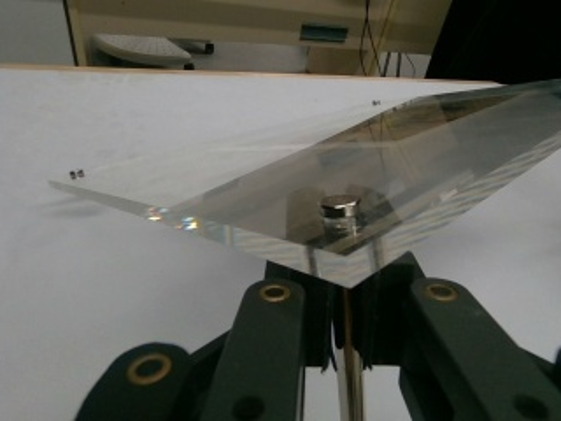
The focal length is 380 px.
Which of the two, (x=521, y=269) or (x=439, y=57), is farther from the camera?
(x=439, y=57)

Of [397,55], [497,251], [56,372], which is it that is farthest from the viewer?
[397,55]

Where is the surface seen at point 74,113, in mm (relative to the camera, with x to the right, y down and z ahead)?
(-180, -85, 339)

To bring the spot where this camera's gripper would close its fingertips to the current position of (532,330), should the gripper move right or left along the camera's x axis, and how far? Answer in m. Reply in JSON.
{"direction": "right", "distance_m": 0.145}

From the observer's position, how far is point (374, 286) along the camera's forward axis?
78 mm

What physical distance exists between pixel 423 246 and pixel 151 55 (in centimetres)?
170.8

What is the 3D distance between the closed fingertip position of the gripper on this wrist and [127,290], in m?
0.145

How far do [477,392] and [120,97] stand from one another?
0.396m

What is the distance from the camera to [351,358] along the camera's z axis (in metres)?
0.083

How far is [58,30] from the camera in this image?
46.11 inches

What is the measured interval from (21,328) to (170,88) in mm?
287

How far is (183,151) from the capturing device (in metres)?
0.310

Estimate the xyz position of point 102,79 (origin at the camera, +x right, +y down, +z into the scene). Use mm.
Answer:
(-182, -134, 396)

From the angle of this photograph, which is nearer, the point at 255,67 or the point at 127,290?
the point at 127,290

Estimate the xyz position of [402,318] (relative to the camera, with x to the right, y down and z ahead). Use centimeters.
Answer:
(2.5, 2.3, 7.8)

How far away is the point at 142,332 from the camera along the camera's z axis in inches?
7.66

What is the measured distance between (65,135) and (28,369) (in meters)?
0.200

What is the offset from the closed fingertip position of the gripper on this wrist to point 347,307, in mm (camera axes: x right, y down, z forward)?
(1, 14, -29)

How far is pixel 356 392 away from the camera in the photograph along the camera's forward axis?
0.084 meters

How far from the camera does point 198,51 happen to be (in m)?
2.054

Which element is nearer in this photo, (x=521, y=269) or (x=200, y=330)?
(x=200, y=330)

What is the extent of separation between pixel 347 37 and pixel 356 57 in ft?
0.502

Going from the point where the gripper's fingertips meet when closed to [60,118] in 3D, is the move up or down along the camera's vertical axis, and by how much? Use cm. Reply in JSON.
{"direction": "up", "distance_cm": 8.6}

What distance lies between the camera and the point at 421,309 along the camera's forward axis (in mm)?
68

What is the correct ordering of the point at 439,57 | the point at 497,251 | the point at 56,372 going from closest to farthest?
the point at 56,372
the point at 497,251
the point at 439,57

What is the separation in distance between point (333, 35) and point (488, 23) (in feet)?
1.916

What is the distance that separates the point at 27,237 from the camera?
229 mm
